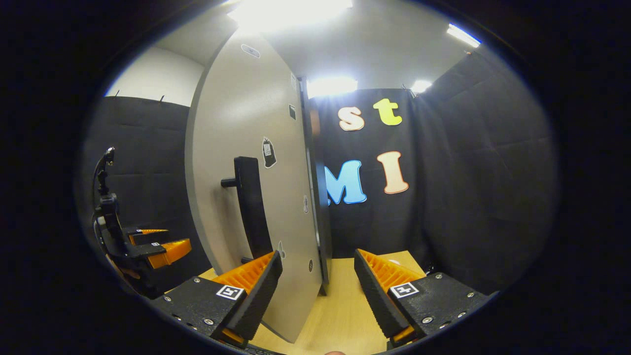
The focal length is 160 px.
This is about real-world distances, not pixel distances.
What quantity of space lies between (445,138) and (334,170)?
0.73 m

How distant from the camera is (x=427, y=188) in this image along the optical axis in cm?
78.7

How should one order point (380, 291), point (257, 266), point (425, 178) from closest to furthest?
point (380, 291) → point (257, 266) → point (425, 178)

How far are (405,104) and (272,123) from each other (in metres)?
1.18

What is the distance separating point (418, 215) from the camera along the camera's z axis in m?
0.81

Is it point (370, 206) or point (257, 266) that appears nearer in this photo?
point (257, 266)

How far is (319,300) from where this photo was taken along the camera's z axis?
17.19 inches

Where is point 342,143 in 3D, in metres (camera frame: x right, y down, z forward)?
(0.171, -0.279, 0.994)

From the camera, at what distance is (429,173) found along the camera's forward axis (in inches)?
30.66

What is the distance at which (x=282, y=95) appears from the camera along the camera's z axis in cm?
30.6

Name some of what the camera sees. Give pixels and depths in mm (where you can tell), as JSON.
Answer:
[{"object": "black bar handle", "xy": [250, 207]}, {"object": "door", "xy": [231, 148], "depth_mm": 160}, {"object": "wooden tabletop", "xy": [339, 316]}]

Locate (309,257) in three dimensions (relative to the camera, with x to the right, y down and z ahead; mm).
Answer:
(-18, 228, 371)

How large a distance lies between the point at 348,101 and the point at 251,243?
1263mm

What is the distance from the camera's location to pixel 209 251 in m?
0.11

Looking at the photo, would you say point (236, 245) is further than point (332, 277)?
No

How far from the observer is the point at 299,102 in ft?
1.37

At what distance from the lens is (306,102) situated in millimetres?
429

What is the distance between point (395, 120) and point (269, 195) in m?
1.09
